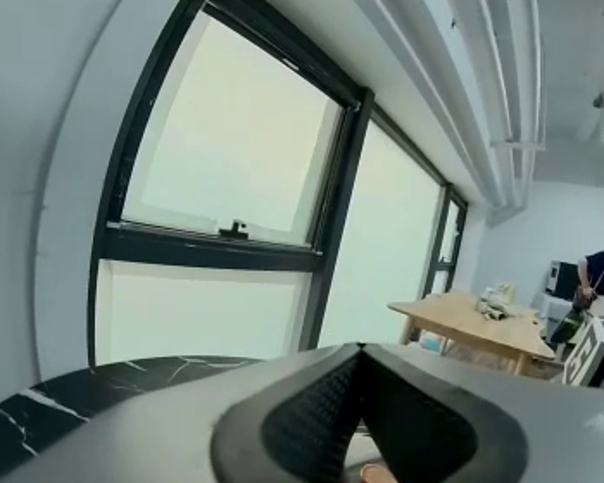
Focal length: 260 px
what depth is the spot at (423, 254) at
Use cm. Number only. 233.1
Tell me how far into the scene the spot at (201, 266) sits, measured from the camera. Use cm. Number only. 85.7
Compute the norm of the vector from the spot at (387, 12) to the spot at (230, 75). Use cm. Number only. 66.3
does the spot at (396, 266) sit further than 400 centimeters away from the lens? No
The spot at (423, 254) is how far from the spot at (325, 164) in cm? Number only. 163.1
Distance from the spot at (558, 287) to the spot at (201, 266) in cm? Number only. 410.1
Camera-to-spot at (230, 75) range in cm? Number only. 81.7
